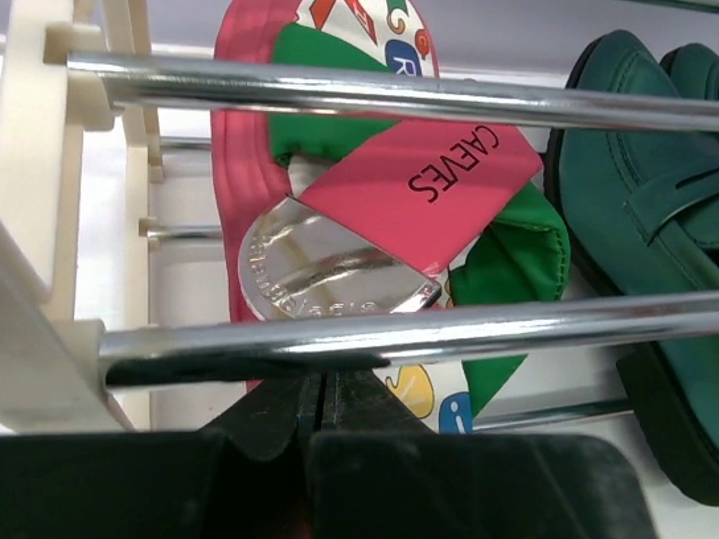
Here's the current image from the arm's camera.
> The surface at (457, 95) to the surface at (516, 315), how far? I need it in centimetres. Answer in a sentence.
I'd say 5.0 centimeters.
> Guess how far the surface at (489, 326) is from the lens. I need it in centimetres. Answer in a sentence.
The depth is 9.3 centimeters.
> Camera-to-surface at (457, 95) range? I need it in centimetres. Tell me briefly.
About 11.3 centimeters from the camera.
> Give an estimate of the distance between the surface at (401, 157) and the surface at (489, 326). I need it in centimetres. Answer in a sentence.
I get 6.6 centimeters.
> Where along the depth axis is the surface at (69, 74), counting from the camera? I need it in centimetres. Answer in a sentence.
The camera is 9.3 centimeters from the surface at (69, 74).
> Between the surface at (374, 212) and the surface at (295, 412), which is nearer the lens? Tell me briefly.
Looks like the surface at (295, 412).
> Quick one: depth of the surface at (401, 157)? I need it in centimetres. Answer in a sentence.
I'd say 14.3 centimeters.
